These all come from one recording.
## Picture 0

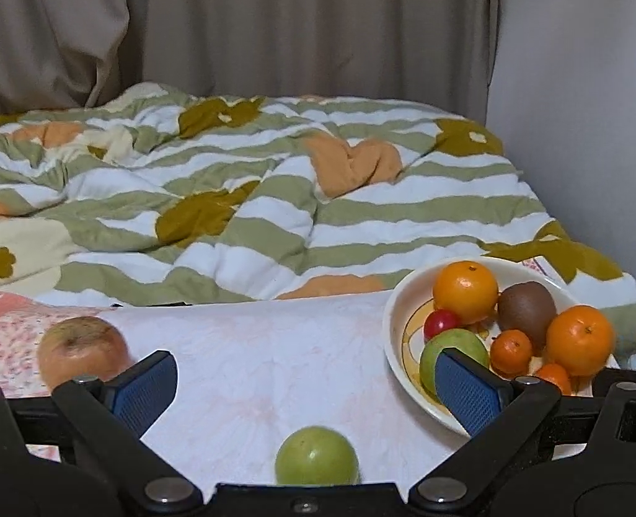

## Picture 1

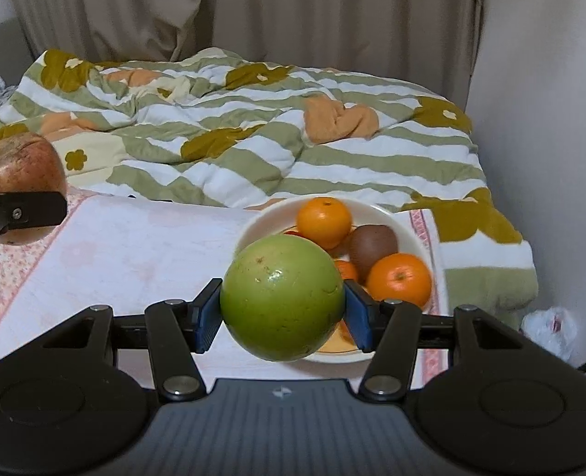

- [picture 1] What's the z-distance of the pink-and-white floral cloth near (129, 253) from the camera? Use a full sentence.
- The pink-and-white floral cloth near (129, 253) sits 364 mm from the camera.
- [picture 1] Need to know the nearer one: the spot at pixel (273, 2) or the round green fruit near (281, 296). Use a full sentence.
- Between the spot at pixel (273, 2) and the round green fruit near (281, 296), the one more in the foreground is the round green fruit near (281, 296).
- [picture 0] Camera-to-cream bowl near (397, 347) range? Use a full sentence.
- Seen from the camera, the cream bowl near (397, 347) lies at a depth of 353 mm.
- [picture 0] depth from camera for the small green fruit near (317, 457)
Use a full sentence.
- The distance between the lens and the small green fruit near (317, 457) is 253 mm.
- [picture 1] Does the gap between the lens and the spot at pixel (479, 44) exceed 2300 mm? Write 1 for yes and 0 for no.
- 0
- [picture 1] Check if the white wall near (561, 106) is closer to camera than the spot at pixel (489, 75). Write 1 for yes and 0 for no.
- 1
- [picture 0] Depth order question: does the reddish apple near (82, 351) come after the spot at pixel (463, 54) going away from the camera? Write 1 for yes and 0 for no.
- 0
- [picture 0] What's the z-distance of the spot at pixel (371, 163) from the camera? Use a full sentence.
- Looking through the camera, the spot at pixel (371, 163) is about 952 mm away.
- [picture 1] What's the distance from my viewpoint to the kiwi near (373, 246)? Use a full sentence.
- The image puts the kiwi near (373, 246) at a depth of 330 mm.
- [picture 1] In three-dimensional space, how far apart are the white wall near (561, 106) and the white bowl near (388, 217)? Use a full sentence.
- The distance of the white wall near (561, 106) from the white bowl near (388, 217) is about 635 mm.
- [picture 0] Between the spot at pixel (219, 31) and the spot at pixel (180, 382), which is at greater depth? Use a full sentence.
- Between the spot at pixel (219, 31) and the spot at pixel (180, 382), the greater distance from the camera belongs to the spot at pixel (219, 31).
